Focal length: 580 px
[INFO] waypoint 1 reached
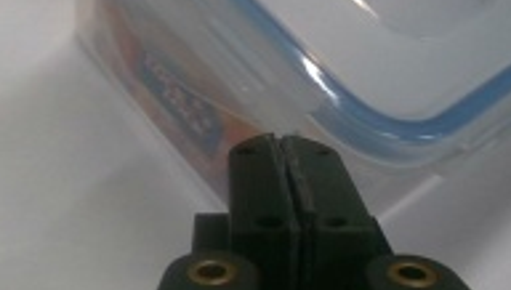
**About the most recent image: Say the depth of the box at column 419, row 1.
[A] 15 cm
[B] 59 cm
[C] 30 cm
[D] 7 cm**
[A]

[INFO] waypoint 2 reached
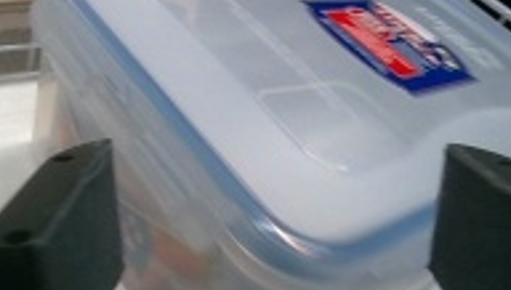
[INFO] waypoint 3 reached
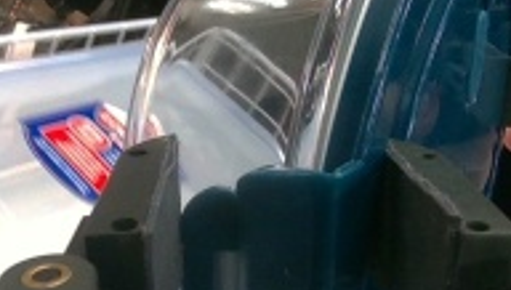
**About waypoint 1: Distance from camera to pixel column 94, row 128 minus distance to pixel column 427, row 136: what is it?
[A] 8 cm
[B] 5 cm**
[B]

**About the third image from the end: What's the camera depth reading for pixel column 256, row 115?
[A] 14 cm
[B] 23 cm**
[A]

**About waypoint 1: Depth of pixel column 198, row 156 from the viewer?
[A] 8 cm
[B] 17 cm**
[B]

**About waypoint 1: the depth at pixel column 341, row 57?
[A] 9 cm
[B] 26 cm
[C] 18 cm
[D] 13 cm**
[D]

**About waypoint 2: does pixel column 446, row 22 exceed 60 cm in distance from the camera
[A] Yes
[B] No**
[B]

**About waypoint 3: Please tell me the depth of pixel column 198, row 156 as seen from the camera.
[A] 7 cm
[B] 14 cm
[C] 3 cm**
[B]

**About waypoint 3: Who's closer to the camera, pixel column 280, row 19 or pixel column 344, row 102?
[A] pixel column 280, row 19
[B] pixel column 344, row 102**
[B]

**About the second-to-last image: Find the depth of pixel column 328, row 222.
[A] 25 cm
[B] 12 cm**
[B]

